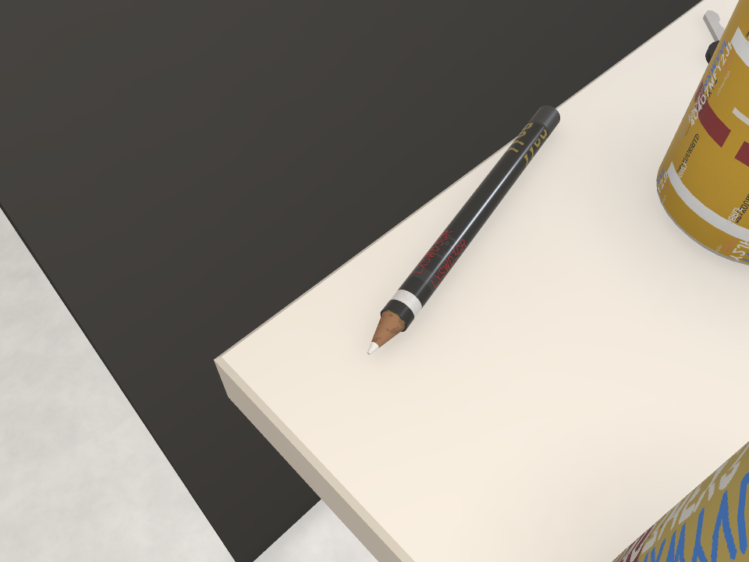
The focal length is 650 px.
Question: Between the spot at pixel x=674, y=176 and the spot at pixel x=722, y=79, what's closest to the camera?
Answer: spot at pixel x=722, y=79

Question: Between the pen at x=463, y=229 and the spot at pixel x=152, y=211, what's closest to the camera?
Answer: pen at x=463, y=229

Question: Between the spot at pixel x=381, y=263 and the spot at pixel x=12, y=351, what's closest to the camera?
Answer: spot at pixel x=381, y=263

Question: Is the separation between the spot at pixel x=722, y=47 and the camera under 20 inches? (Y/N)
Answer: Y

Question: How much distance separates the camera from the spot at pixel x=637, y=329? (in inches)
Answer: 8.3

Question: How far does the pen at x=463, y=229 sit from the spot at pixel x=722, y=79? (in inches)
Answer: 3.5

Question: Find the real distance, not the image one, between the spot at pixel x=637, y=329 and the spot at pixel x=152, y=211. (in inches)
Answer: 13.3

